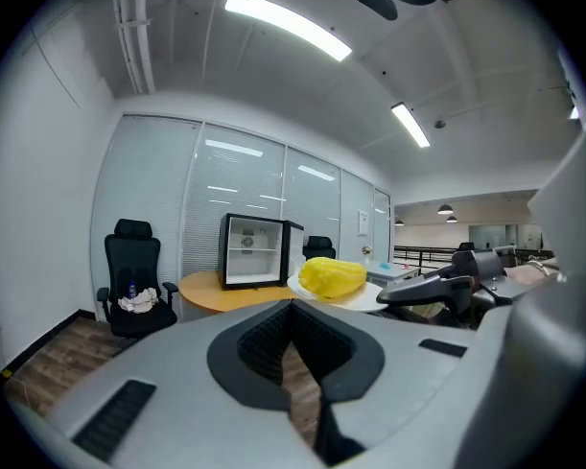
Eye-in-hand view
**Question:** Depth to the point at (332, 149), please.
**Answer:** I'd say 219.3 centimeters.

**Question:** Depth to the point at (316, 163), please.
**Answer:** I'd say 200.7 centimeters.

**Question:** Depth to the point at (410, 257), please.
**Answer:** I'd say 377.6 centimeters.

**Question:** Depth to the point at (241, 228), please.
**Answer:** I'd say 104.2 centimeters.

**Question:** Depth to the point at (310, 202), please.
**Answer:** I'd say 192.2 centimeters.

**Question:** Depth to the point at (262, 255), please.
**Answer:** I'd say 113.2 centimeters.

